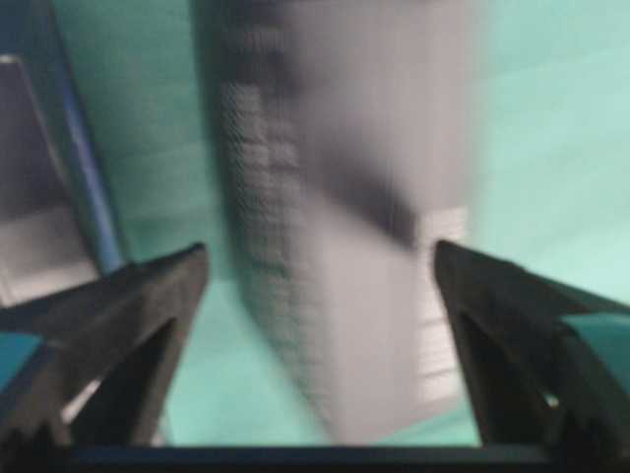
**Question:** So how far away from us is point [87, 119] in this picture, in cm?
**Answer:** About 21 cm from the camera.

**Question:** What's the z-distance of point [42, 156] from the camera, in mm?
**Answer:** 128 mm or so.

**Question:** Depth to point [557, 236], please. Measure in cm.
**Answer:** It's about 32 cm away.

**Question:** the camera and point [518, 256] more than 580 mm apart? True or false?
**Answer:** false

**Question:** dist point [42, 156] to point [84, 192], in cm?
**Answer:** Roughly 2 cm in a straight line.

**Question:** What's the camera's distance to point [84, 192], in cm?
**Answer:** Around 15 cm.

